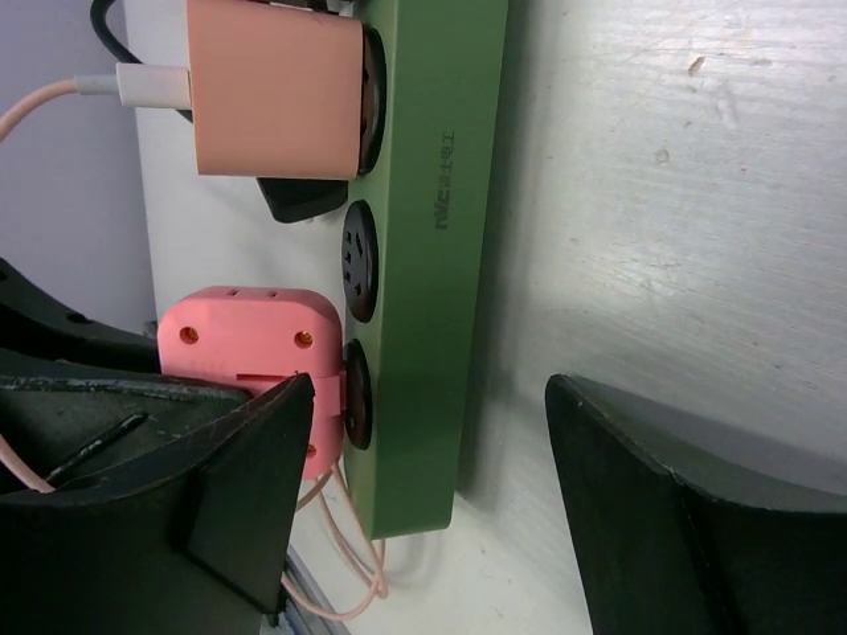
> To find the green power strip in the image after spotting the beige adapter, should I look left or right?
Right
> Someone named the side of the green power strip that the beige adapter is on and got it right. Which side did they name, right or left?
Left
> Sweeping upward from the bottom border of the picture, would the green power strip be reached after the beige adapter?
No
